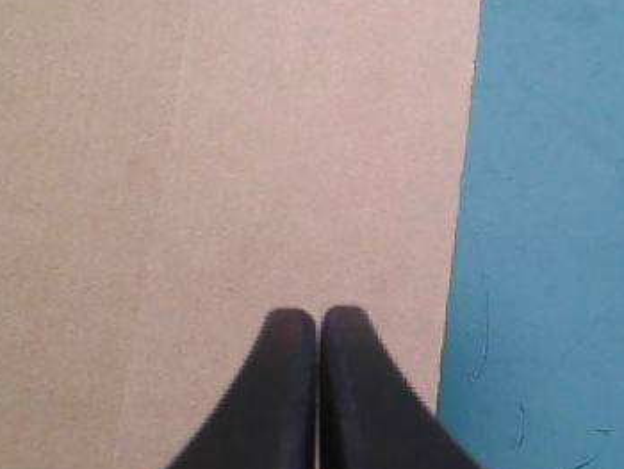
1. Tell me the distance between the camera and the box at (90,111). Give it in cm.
30.6
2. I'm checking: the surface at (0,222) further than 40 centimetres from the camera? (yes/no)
no
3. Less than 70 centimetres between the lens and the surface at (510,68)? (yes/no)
yes
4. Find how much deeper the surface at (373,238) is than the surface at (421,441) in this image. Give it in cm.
20.9
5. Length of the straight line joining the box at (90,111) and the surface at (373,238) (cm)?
10.9
